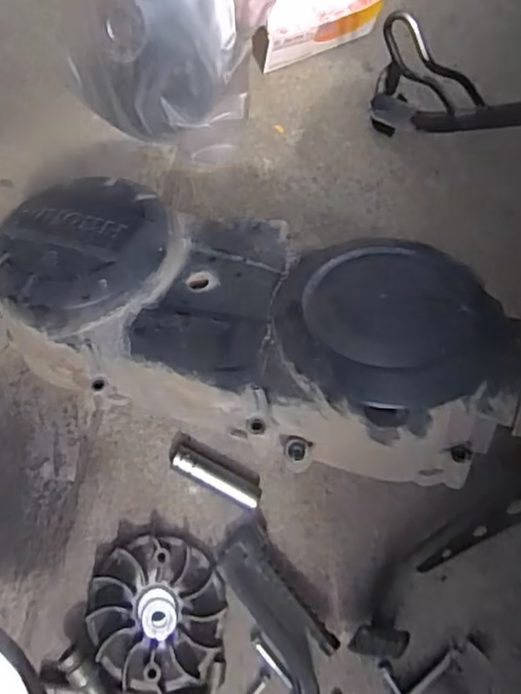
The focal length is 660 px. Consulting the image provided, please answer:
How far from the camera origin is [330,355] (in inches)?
15.98

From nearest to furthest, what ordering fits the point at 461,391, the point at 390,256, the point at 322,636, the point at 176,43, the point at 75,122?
the point at 176,43 → the point at 461,391 → the point at 390,256 → the point at 322,636 → the point at 75,122

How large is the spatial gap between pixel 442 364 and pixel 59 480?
0.34m

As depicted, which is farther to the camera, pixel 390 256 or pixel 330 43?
pixel 330 43

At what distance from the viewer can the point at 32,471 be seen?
0.56 metres

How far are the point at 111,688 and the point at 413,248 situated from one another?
39.7 cm

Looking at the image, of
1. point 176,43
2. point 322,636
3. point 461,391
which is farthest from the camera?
point 322,636

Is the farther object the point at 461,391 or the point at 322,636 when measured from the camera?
the point at 322,636

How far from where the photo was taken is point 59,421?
572 millimetres

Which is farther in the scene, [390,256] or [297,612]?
[297,612]

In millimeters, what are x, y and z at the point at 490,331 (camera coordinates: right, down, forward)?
(131, -12, 409)

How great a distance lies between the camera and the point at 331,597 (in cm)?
58.4

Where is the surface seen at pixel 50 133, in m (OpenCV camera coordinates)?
(-0.207, -0.211, 0.611)

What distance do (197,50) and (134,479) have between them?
1.281ft

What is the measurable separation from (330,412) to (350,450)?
1.45 inches

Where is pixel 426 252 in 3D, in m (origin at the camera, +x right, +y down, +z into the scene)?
(0.105, -0.063, 0.440)

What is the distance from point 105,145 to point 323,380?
1.165 feet

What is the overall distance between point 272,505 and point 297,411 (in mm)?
195

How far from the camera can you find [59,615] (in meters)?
0.54

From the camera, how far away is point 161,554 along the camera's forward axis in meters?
0.55

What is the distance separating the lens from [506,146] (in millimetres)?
669

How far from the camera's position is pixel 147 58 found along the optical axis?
29.1 centimetres

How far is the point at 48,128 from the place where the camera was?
611 millimetres
